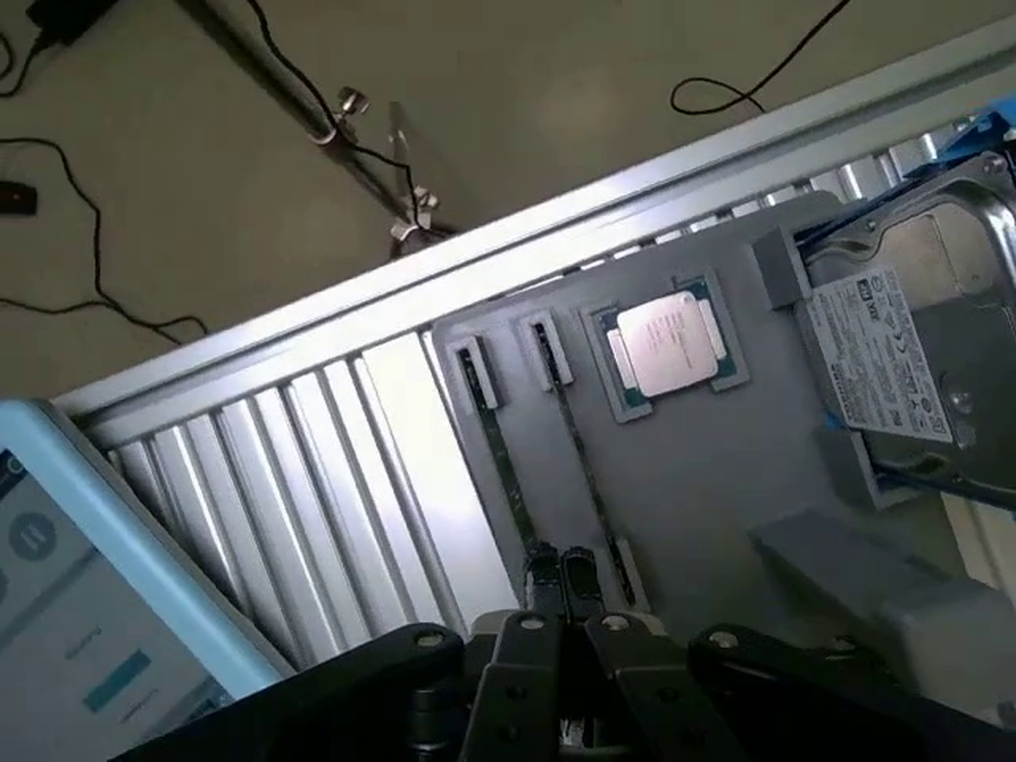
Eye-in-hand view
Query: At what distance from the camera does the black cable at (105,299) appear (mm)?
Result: 1218 mm.
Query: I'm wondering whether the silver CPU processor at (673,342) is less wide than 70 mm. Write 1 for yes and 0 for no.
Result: 1
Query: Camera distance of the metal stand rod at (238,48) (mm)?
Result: 355 mm.
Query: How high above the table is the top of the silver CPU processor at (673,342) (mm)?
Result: 15 mm.
